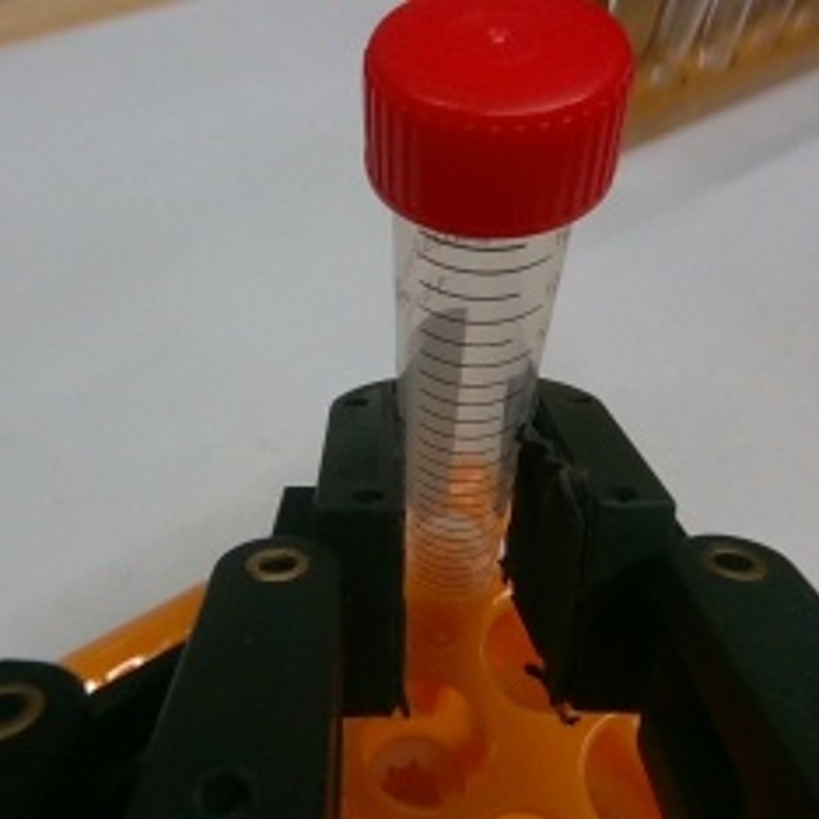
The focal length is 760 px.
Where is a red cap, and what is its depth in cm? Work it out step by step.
Location: (495, 75)
Edges: (369, 119), (621, 119)
Size in the image = 621 - 369 = 252 px
True size ≈ 2.0 cm
Distance = focal length × true size / size in the image = 760 × 2.0 / 252 = 6.0 cm
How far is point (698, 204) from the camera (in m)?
0.267
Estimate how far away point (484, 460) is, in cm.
8.9
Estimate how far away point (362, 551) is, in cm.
7.7
